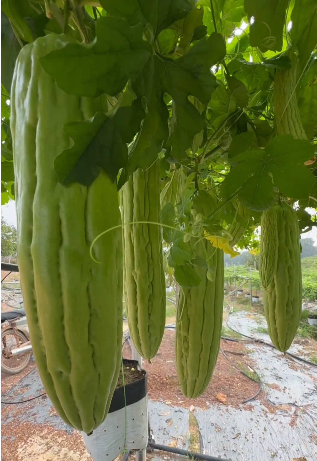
Input: Report the longest visible dimension of the hanging bitter gourd @ (x=63, y=247).
(A) 446 mm (B) 683 mm (C) 190 mm (D) 292 mm
Output: D
Input: Planning a pinch grasp on the hanging bitter gourd @ (x=63, y=247): how wide is it?
(A) 126 mm (B) 47 mm (C) 77 mm
Output: C
Input: real length of the yellow flower @ (x=221, y=244)?
(A) 42 mm (B) 79 mm
Output: A
Input: Range to the green leaf @ (x=179, y=91)?
(A) 389 mm (B) 705 mm
Output: A
Input: In terms of depth, which comes first from the camera: the yellow flower @ (x=221, y=244) or the hanging bitter gourd @ (x=63, y=247)?
(A) the hanging bitter gourd (B) the yellow flower
Output: A
